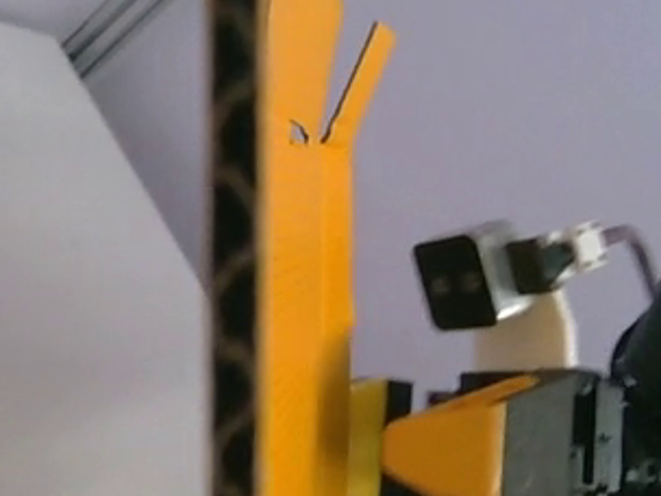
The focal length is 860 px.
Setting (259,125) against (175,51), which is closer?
(259,125)

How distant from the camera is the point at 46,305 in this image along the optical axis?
0.578 metres

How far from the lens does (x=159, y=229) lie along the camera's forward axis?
0.791 m

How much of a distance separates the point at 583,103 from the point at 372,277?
0.738 ft

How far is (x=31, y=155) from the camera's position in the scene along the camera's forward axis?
2.224 ft

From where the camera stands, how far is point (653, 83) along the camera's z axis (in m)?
0.707

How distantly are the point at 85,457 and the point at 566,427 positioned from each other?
1.108ft

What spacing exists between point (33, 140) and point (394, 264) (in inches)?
13.00

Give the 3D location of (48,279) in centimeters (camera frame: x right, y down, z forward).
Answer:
(-20.3, 2.2, 59.8)

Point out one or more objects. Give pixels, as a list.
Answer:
- sheet [307,240]

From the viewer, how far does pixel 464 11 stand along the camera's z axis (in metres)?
0.741

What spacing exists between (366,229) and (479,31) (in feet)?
0.620

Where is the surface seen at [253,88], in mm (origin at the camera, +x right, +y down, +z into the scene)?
(-5, -10, 56)

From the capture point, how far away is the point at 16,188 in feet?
2.072

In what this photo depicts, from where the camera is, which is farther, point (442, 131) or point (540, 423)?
point (442, 131)

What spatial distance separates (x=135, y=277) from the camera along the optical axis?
70.3 centimetres

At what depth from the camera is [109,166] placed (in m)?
0.780

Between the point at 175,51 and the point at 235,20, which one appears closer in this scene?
the point at 235,20
